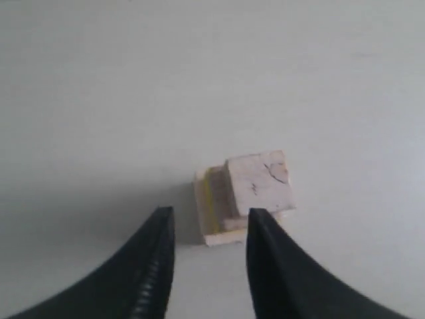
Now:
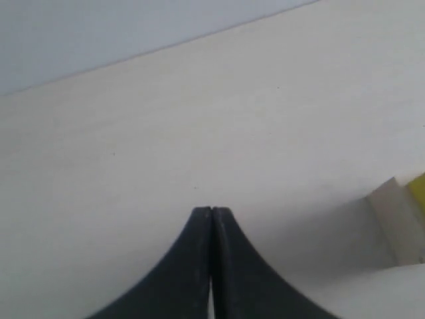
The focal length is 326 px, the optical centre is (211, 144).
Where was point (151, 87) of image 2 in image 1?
[24, 39]
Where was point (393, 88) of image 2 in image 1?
[245, 92]
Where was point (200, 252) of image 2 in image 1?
on the gripper
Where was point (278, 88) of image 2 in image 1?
[148, 68]
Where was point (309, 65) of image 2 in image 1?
[182, 54]
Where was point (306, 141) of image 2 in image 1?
[158, 123]
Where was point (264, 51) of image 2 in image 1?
[145, 29]
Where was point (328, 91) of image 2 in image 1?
[191, 82]
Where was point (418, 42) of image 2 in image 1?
[280, 55]
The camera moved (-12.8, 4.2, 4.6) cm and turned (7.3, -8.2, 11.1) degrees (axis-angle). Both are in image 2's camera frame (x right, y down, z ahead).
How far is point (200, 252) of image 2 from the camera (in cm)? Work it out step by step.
In image 1: it moves with the camera, so can't triangulate
Depth by eye ≈ 8.5 cm
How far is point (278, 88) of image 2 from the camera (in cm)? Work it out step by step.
In image 1: (148, 68)
Lens distortion: small
Without the rotation = (148, 68) rotated by (-7.3, 8.2, -11.1) degrees = (187, 120)
Shift in x = 187 - 278 = -91 px
Pixels from centre = 187 - 211 = -24 px
Depth = (focal length × move right - pixels from centre × move ahead) / shift = (326 × (-12.8) - (-24) × 4.6) / (-91) = (-4172.8 - (-110.4)) / (-91) = -4062.4 / (-91) = 44.6 cm
